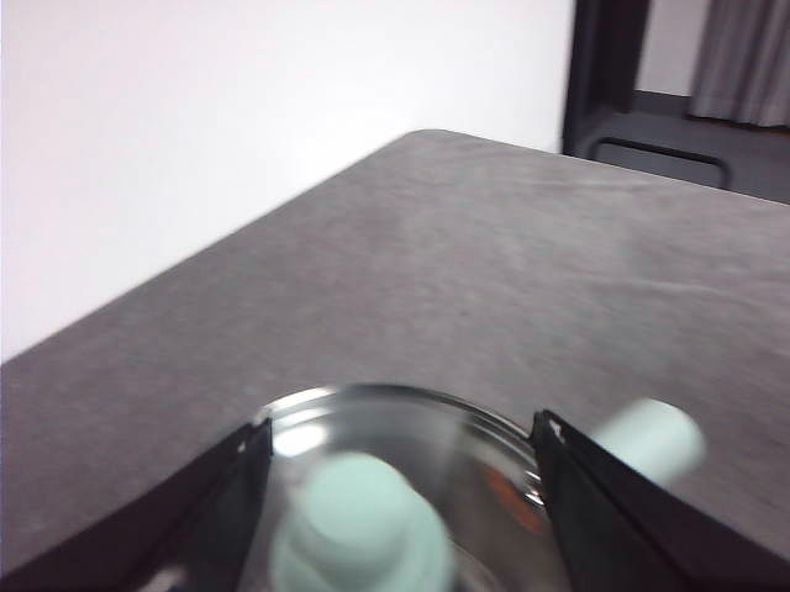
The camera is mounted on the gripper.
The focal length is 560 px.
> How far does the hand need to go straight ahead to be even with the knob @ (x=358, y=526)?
About 0.009 meters, forward only.
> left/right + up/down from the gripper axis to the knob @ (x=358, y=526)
Go 0.013 meters left and 0.034 meters down.
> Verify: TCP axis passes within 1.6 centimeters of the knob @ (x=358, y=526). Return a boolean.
False
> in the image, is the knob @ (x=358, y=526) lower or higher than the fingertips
In the image, the knob @ (x=358, y=526) appears lower than the fingertips.
